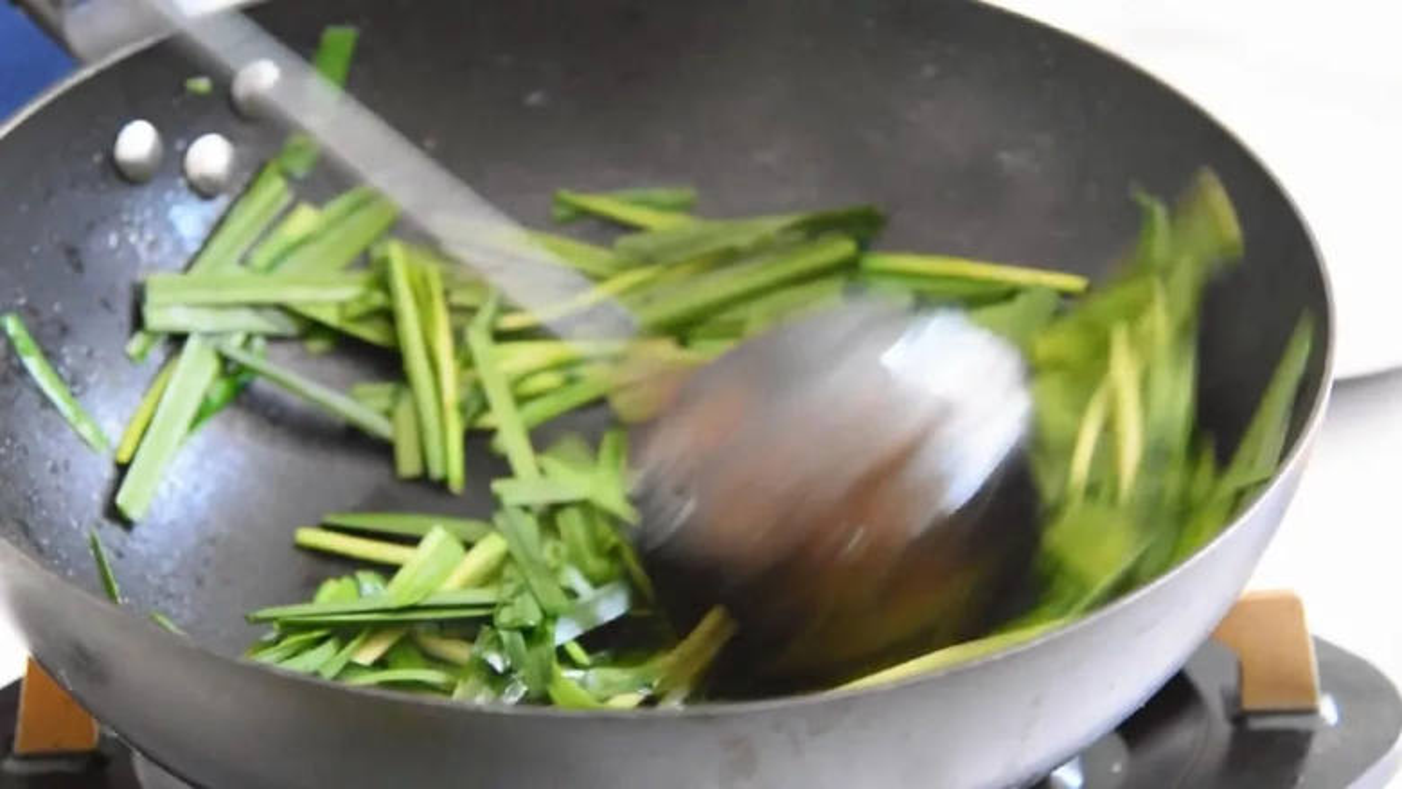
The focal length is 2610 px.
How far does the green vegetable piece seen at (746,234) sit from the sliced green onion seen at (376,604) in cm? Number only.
13.3
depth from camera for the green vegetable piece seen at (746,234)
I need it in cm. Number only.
59.3
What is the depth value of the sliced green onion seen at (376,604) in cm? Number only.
51.4
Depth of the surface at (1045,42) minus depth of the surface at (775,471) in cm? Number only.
7.8
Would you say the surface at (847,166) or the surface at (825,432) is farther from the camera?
surface at (847,166)
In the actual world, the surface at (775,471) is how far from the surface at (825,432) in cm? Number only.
1.2
